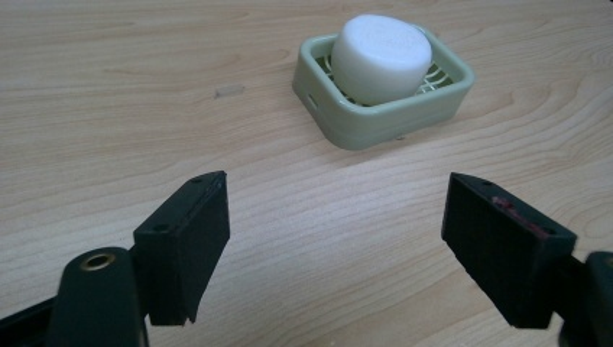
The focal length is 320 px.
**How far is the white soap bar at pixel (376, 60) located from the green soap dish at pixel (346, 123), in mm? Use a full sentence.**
The Euclidean distance from the white soap bar at pixel (376, 60) to the green soap dish at pixel (346, 123) measures 44 mm.

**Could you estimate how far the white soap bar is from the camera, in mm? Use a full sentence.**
The distance from the camera to the white soap bar comes out to 197 mm.

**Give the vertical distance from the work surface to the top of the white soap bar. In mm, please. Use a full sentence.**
The top of the white soap bar is 53 mm above the work surface.

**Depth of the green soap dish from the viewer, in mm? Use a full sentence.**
Measured from the camera, the green soap dish is 202 mm away.

